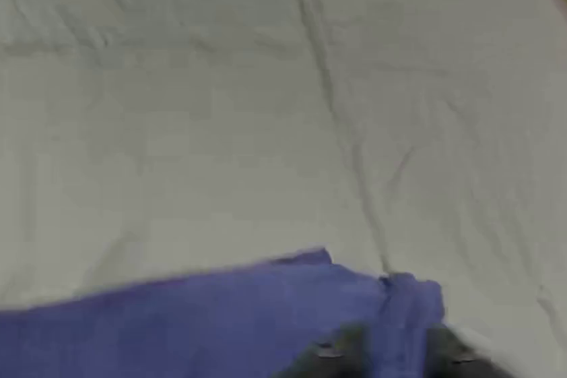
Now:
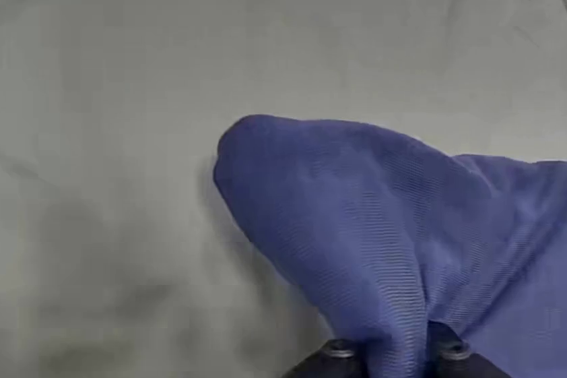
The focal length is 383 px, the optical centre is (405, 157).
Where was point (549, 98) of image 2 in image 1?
[192, 177]
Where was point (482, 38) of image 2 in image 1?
[99, 143]
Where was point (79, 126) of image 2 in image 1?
out of view
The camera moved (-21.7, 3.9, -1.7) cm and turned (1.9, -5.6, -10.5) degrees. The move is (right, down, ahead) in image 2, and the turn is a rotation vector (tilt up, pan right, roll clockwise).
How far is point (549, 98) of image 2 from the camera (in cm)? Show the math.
In image 1: (192, 177)
Lens distortion: too large to triangulate
Depth by eye ≈ 25.4 cm
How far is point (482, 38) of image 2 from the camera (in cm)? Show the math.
In image 1: (99, 143)
Lens distortion: too large to triangulate
Depth by eye ≈ 22.9 cm
